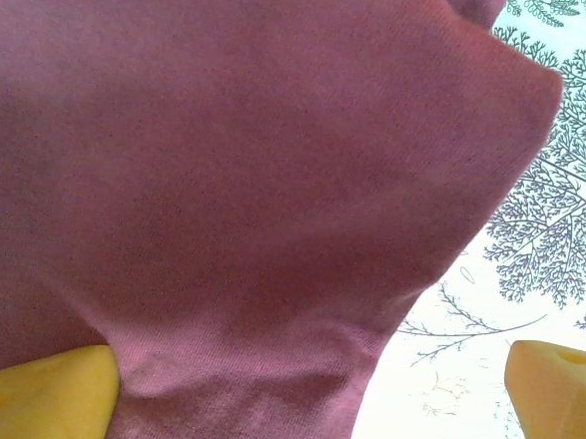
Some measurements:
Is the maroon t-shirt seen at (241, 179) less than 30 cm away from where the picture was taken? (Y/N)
Y.
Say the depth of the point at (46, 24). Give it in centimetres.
About 10.7 cm.
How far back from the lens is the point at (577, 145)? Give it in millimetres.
Around 152 mm.
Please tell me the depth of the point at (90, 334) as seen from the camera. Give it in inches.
Maybe 4.4 in.
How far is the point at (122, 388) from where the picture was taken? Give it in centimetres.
Maybe 11.2 cm.
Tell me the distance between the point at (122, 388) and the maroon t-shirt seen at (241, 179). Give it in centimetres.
That's roughly 6.9 cm.
